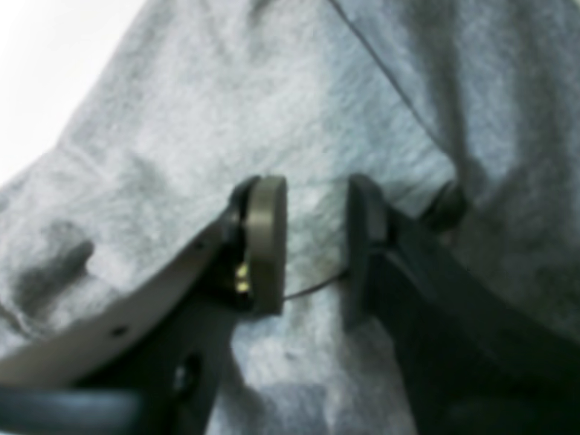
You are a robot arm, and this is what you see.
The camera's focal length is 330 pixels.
Camera distance of the spot at pixel x=405, y=284? Use inches. Roughly is fine.
=> 3
How far apart, point to point, are the spot at pixel x=166, y=20 and the spot at pixel x=405, y=284? Use inches. Roughly is fine.
=> 6
How far does the spot at pixel x=61, y=115 sit from the spot at pixel x=451, y=57? Use inches. Roughly is fine.
=> 7
how far away is the spot at pixel x=49, y=96 from the spot at pixel x=270, y=60
Use inches. Roughly is fine.
=> 5
Is the spot at pixel x=451, y=57 in excess of 10 inches from the lens?
=> No.
Tell me the distance from the viewpoint to the spot at pixel x=61, y=115. Use inches. Roughly is fine.
=> 7
ok so the spot at pixel x=166, y=20 and the spot at pixel x=289, y=374, which one is further away from the camera in this shot
=> spot at pixel x=166, y=20
